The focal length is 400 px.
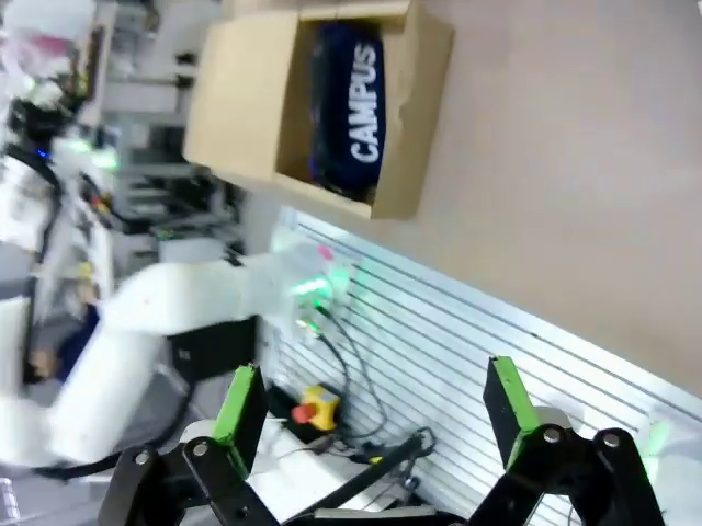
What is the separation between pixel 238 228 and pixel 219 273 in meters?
1.89

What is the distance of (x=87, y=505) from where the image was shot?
242.1 cm

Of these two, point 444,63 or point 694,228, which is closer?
point 694,228

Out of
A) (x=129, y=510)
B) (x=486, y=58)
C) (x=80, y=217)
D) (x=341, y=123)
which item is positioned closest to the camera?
(x=129, y=510)

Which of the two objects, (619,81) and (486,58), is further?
(486,58)

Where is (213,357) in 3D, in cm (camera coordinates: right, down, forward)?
(-78.8, 49.6, 215.9)

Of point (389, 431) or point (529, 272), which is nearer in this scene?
point (529, 272)

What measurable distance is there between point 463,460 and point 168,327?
1.813 ft

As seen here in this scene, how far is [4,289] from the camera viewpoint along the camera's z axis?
3.48 meters

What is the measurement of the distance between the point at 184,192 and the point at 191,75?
72.6 cm

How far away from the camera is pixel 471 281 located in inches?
17.85

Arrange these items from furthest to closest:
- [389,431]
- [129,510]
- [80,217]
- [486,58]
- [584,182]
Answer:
[80,217]
[389,431]
[486,58]
[584,182]
[129,510]

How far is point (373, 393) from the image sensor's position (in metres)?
0.78

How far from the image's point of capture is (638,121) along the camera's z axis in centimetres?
29.6

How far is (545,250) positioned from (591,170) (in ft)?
0.32

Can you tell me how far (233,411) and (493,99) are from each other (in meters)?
0.41

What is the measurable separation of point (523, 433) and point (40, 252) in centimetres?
74.4

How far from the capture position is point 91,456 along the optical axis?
1.491ft

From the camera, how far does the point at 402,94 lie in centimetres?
38.7

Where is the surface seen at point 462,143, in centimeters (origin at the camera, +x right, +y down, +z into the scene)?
(12.7, -14.6, 43.1)

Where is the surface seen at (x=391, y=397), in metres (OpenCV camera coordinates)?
(0.076, 0.245, 0.749)

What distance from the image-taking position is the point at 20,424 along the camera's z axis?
400mm

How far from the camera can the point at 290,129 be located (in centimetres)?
52.2
